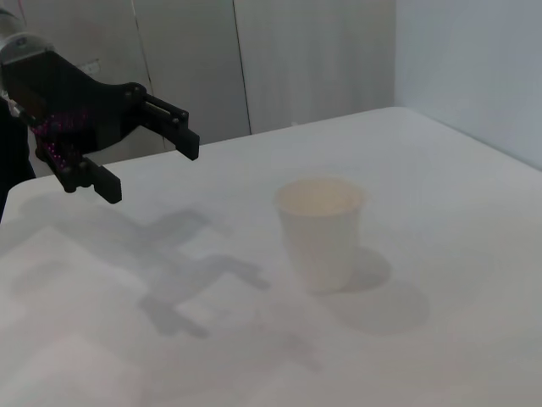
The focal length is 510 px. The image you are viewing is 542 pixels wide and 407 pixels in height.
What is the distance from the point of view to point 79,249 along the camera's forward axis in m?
0.525

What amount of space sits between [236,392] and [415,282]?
0.183 meters

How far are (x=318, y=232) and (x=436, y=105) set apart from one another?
44.0 centimetres

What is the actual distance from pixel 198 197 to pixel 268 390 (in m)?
0.308

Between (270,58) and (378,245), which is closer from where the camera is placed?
(378,245)

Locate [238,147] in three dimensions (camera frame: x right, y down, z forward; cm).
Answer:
(-5.6, -8.4, 75.0)

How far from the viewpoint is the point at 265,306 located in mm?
426

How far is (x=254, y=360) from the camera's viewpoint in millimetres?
373

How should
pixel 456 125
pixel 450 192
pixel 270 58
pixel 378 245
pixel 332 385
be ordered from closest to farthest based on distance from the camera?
pixel 332 385 < pixel 378 245 < pixel 450 192 < pixel 456 125 < pixel 270 58

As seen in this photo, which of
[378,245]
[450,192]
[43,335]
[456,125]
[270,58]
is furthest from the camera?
[270,58]

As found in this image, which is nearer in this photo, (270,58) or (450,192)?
(450,192)

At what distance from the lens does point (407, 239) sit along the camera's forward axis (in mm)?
501

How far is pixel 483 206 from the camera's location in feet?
1.790

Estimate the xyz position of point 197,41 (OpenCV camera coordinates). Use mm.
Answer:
(-240, -494, 1564)

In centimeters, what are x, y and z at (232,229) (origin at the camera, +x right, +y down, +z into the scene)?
(-4.7, 2.6, 54.0)

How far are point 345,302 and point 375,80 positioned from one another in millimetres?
609

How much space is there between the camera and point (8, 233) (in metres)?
0.564

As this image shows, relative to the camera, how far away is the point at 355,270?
46.2 centimetres

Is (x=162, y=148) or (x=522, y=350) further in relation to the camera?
(x=162, y=148)

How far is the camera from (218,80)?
64.54 inches

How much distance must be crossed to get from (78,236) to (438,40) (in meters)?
0.530

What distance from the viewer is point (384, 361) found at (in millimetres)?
365

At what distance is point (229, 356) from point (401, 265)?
17.9 cm
